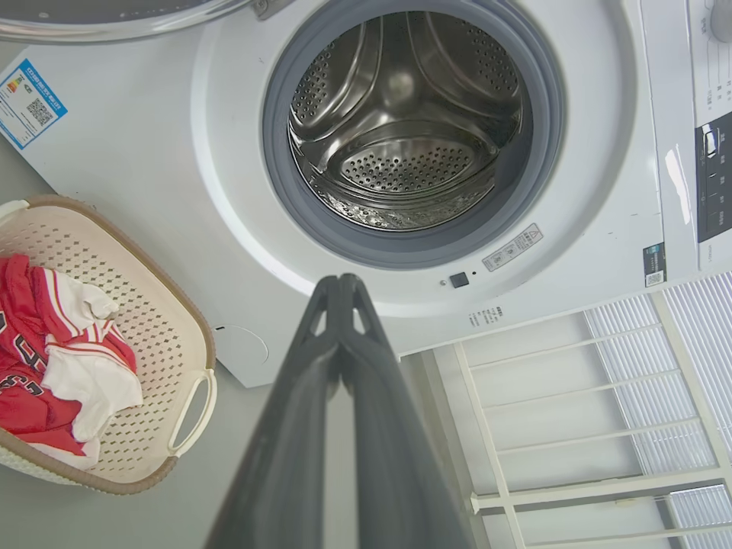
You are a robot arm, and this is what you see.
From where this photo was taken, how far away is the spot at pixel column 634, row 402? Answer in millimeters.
1674 mm
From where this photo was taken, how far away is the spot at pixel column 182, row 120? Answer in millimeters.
420 mm
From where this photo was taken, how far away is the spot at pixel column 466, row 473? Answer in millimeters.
1898 mm
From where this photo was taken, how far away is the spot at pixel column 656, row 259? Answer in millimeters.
489 mm
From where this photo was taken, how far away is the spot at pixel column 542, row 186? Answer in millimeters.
457 mm
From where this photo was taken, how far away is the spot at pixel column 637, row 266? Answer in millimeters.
495 mm
